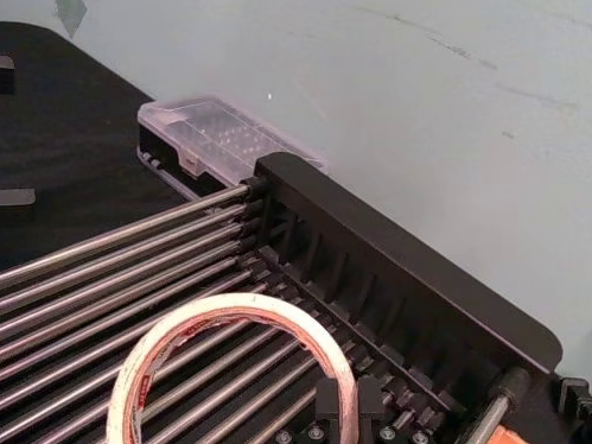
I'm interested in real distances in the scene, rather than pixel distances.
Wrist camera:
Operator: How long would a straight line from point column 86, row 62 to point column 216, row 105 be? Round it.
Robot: About 25 centimetres.
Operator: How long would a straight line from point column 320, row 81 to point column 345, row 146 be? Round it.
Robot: About 6 centimetres.
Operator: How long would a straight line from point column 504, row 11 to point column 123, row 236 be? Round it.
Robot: About 26 centimetres.
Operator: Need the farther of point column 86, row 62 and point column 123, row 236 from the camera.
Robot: Point column 86, row 62.
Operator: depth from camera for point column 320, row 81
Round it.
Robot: About 40 centimetres.
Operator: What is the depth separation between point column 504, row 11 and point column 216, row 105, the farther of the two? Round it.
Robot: About 18 centimetres.
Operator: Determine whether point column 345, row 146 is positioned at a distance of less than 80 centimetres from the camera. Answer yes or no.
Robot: Yes.
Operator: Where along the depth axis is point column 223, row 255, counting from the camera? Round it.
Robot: About 34 centimetres.
